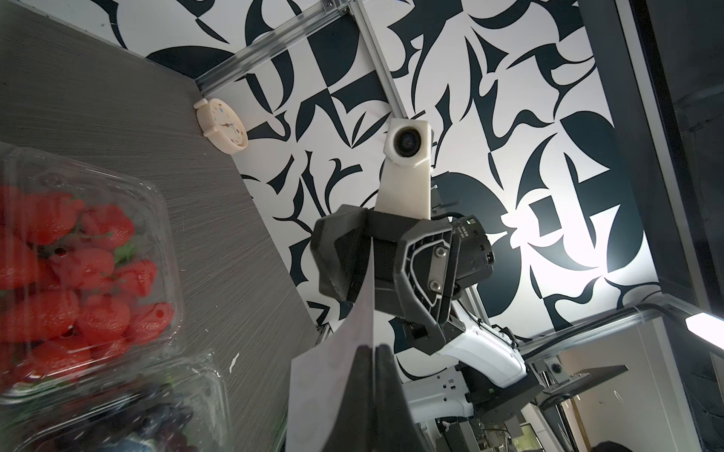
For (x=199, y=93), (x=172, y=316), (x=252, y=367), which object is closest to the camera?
(x=172, y=316)

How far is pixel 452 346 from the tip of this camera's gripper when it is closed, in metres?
0.268

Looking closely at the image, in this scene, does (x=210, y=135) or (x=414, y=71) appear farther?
(x=414, y=71)

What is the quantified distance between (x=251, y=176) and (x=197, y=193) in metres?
0.252

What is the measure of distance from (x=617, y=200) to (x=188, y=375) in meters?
0.946

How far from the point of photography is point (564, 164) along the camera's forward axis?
650 millimetres

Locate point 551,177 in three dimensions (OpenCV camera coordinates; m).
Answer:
(0.477, -0.097, 0.659)

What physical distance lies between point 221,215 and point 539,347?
0.880 m

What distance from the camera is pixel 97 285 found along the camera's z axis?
248mm

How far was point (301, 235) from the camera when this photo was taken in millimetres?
761

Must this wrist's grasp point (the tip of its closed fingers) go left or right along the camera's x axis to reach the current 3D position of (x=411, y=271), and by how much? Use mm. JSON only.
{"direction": "right", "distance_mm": 27}

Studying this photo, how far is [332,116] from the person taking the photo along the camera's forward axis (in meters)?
0.695

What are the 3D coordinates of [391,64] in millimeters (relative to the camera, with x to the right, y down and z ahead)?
(59, -373, 657)

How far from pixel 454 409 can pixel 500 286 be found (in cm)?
42.0

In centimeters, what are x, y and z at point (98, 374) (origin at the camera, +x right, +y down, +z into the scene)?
(-24.2, 13.2, 22.6)

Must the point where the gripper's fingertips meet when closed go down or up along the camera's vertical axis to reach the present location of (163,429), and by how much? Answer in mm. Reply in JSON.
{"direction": "down", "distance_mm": 139}

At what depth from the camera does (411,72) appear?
655 millimetres

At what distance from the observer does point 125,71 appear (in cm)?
45.0

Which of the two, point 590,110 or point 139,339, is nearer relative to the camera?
point 139,339

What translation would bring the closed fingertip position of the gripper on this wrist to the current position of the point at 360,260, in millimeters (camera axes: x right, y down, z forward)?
(-6, -21, 91)

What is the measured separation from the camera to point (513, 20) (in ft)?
2.004

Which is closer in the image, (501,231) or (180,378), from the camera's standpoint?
(180,378)

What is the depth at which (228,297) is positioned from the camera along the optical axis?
472 mm

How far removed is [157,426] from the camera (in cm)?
23.6

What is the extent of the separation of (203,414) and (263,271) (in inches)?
12.95

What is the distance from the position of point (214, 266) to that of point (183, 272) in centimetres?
6.6

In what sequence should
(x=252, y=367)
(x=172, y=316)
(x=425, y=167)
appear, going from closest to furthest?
(x=425, y=167)
(x=172, y=316)
(x=252, y=367)
